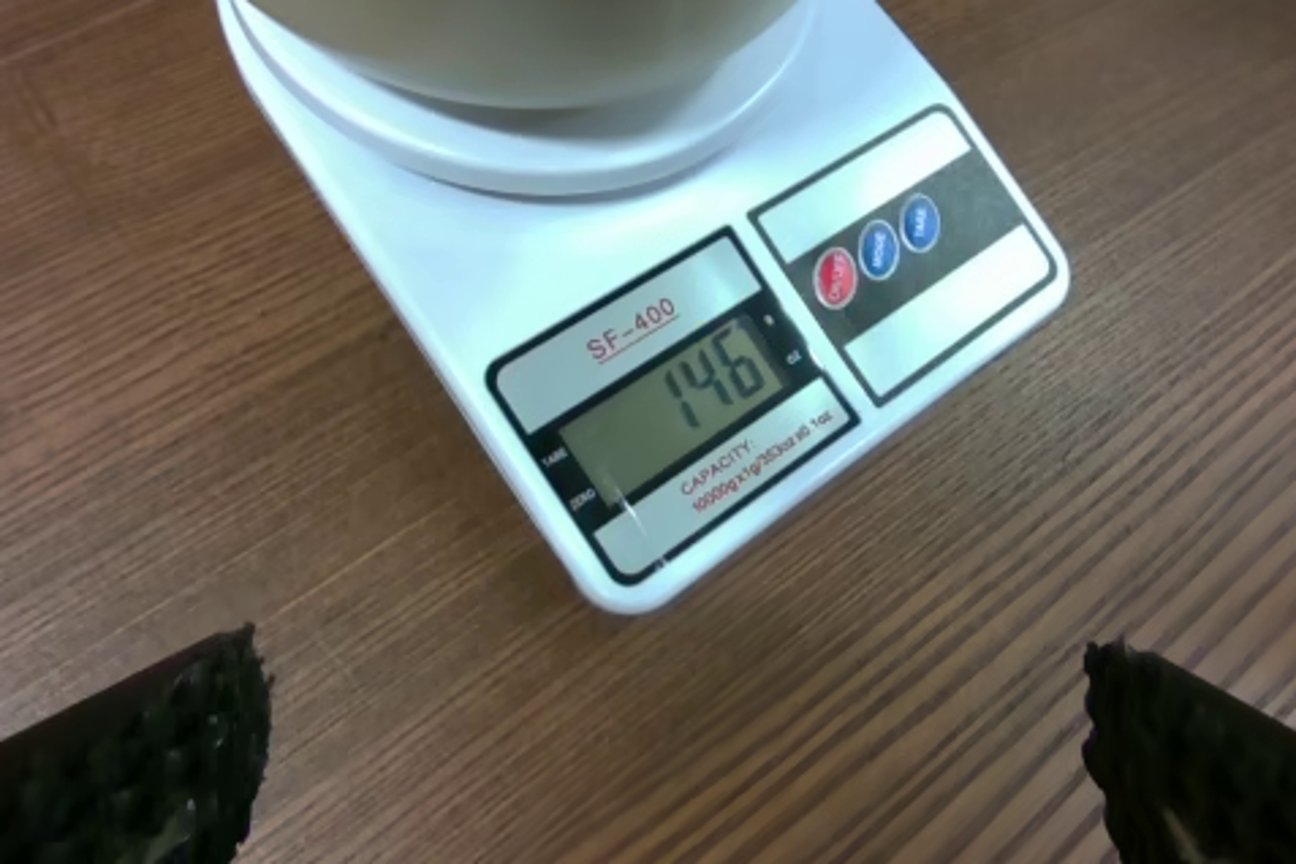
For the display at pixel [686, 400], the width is two centimetres.
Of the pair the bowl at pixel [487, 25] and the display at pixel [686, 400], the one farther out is the display.
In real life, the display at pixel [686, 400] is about five centimetres long.
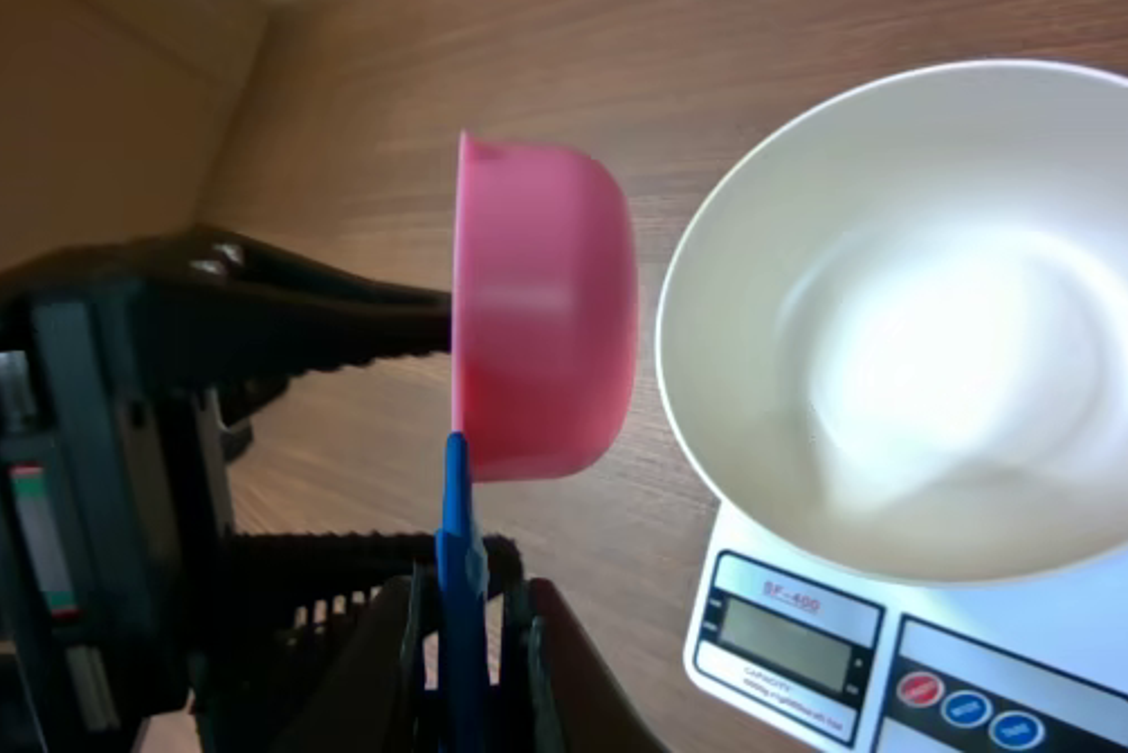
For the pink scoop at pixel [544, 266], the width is three centimetres.
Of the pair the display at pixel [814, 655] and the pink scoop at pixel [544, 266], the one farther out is the display.
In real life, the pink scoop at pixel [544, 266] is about six centimetres long.
